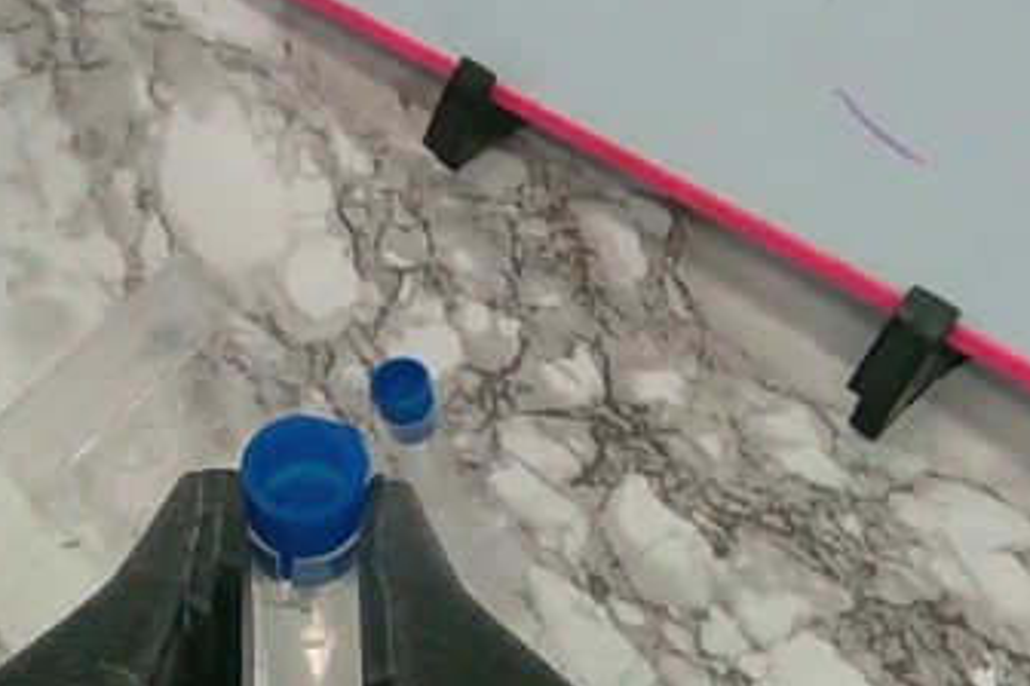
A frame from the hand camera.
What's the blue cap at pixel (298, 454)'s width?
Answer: 1.2 centimeters
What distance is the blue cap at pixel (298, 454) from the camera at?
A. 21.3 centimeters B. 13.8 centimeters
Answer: B
